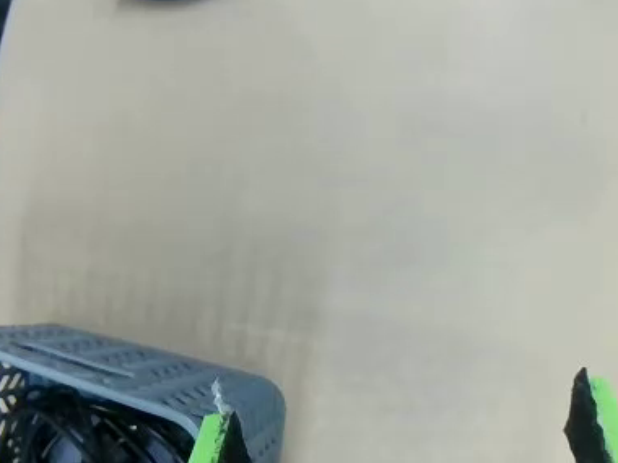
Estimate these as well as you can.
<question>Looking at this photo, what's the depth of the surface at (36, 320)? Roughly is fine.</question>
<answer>41cm</answer>
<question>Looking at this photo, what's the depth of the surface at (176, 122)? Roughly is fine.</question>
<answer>38cm</answer>
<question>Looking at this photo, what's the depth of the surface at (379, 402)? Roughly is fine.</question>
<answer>33cm</answer>
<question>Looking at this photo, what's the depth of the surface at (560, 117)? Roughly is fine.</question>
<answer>31cm</answer>
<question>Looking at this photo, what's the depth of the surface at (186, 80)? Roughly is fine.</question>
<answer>38cm</answer>
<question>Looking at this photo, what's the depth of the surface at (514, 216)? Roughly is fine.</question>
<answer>32cm</answer>
